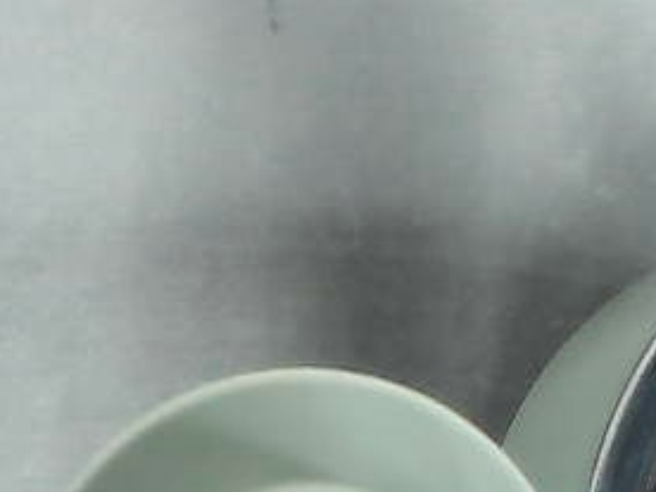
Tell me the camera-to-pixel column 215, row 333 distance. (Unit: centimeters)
around 41 cm

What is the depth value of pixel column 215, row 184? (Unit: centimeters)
around 42 cm

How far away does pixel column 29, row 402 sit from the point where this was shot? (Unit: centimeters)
around 40 cm

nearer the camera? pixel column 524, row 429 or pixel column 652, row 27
pixel column 524, row 429

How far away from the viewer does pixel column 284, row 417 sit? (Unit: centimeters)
around 12 cm

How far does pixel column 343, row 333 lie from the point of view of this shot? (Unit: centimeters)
around 41 cm

